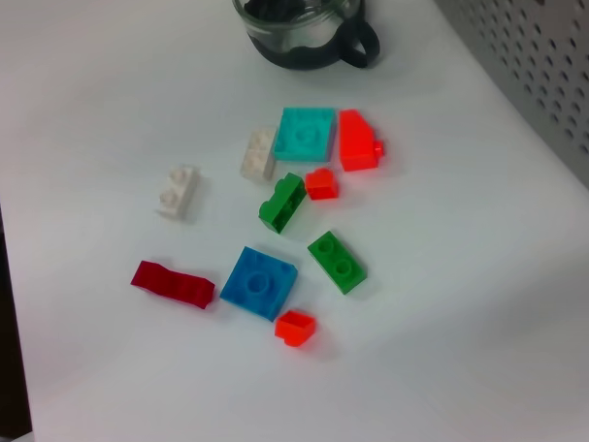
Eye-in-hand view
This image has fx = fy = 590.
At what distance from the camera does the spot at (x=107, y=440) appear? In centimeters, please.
Its depth is about 30.9 cm.
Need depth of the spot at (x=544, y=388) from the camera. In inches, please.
Estimated at 10.3 in.
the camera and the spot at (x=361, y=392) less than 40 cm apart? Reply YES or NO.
YES
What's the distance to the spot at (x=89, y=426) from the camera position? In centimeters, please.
It's 31.5 cm away.
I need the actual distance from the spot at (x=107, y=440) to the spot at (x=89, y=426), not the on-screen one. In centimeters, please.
Close to 1.4 cm.
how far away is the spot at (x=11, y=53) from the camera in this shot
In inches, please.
About 18.2 in.
